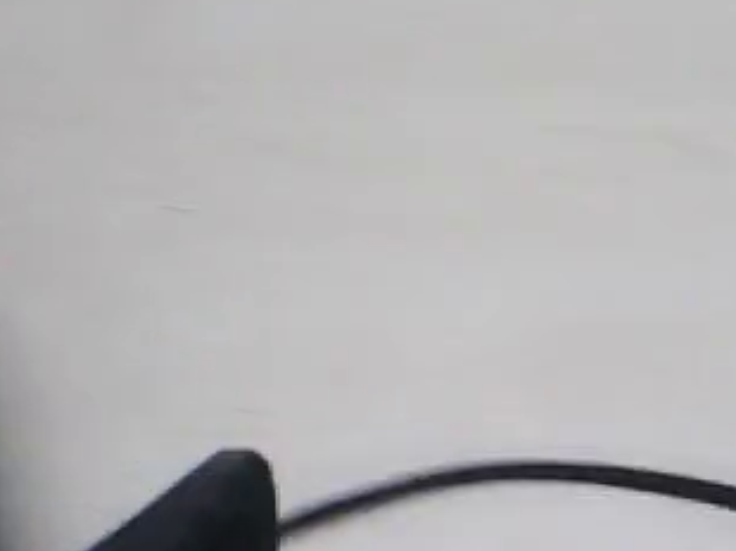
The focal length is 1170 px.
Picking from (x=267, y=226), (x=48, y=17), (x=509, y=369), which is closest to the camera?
(x=509, y=369)

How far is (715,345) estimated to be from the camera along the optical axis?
0.357 m

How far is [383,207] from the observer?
40.6 centimetres

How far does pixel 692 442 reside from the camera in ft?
1.145

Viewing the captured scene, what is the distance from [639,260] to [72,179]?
8.28 inches

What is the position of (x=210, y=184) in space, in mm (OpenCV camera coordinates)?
(-56, -33, 429)

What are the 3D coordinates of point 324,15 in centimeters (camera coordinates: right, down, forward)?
(-1.6, -9.7, 44.1)

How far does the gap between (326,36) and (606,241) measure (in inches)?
5.29

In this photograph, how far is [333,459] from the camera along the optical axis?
380mm

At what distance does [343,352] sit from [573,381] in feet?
0.255

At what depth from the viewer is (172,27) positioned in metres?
0.459

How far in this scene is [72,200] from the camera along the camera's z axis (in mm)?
443

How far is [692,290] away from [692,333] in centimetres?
1.4

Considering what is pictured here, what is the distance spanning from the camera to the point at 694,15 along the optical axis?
397mm

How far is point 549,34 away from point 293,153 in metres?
0.101

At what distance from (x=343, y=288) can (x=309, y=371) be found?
3.0 cm

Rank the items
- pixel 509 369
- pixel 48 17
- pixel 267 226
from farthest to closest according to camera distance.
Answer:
pixel 48 17, pixel 267 226, pixel 509 369

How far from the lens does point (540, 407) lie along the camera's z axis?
366 mm

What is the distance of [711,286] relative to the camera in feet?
1.191

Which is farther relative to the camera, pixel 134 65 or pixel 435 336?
pixel 134 65

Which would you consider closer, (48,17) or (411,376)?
(411,376)

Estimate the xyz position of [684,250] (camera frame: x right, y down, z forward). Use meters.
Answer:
(0.102, -0.008, 0.369)

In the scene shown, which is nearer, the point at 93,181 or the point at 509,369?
the point at 509,369
